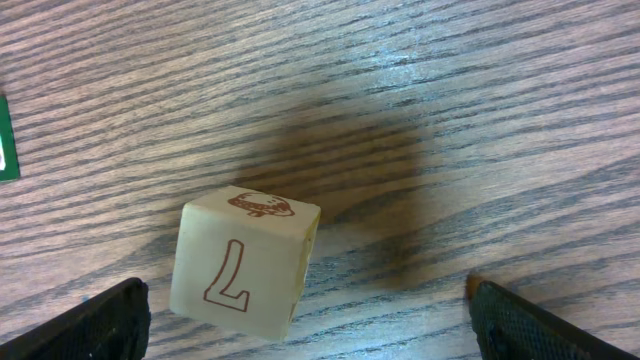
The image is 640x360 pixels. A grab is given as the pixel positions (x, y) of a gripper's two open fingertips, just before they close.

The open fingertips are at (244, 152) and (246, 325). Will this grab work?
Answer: Yes

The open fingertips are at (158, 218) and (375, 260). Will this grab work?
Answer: Yes

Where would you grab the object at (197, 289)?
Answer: [[236, 348], [275, 123]]

